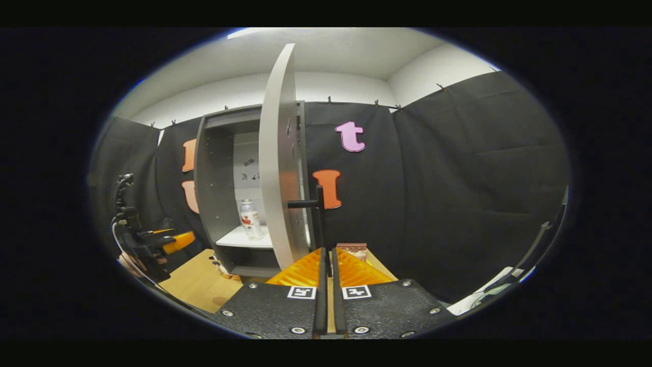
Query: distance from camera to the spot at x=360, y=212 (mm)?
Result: Roughly 1164 mm from the viewpoint.
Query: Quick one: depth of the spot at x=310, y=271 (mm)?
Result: Maybe 95 mm.
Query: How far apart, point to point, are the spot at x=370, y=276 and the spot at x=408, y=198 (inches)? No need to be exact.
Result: Just about 52 in.
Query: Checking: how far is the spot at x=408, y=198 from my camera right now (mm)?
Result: Approximately 1231 mm.
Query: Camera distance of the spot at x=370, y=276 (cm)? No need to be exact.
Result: Somewhere near 8 cm.
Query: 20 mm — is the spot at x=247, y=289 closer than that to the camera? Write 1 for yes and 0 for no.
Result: 0
